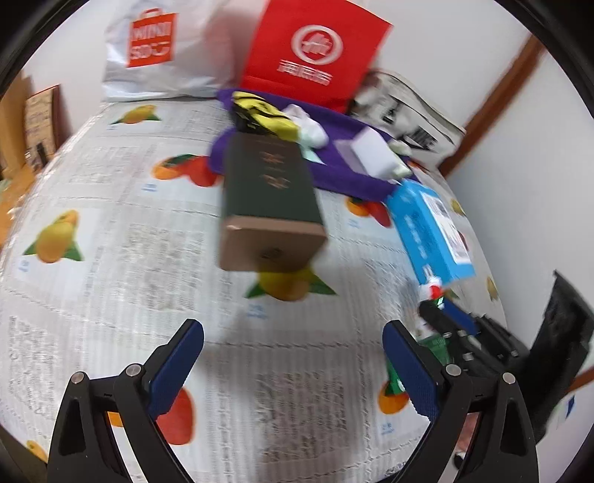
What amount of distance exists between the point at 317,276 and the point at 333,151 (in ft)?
0.782

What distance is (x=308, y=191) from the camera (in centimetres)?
18.3

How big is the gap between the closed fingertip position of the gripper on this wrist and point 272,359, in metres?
0.060

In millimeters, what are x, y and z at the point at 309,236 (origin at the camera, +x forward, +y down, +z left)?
(165, -16, -12)

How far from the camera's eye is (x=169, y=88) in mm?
259

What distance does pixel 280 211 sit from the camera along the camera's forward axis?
16.1 cm

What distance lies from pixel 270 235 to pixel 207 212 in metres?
0.093

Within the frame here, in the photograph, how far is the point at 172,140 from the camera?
0.244 m

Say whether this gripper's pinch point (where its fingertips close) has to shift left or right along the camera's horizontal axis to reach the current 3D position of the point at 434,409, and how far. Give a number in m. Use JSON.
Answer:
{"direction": "right", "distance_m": 0.048}

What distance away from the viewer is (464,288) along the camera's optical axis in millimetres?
319

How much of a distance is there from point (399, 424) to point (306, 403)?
11.1cm

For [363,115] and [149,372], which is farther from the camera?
[363,115]

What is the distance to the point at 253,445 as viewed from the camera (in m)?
0.126

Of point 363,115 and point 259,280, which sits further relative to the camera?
point 363,115

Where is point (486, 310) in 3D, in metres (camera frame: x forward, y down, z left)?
(0.324, 0.105, -0.385)

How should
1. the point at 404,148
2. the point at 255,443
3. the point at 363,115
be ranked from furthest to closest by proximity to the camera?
the point at 363,115 > the point at 404,148 > the point at 255,443

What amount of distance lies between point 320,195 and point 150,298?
227mm

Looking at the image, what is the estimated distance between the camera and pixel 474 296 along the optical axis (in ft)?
1.062

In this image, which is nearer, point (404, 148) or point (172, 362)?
point (172, 362)

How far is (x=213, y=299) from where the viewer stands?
0.174 metres

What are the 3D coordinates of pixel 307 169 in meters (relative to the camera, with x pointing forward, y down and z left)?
(0.199, -0.082, -0.014)

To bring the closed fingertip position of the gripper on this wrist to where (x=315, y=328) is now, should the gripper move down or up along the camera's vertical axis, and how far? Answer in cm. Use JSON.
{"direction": "down", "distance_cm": 2.7}

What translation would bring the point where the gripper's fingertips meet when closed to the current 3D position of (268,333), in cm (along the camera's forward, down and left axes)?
(4.5, 2.6, 1.9)

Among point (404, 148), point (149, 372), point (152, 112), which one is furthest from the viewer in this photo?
point (404, 148)

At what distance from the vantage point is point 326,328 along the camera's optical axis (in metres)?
0.197

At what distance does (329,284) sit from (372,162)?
0.221 metres

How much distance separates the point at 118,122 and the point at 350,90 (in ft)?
1.409
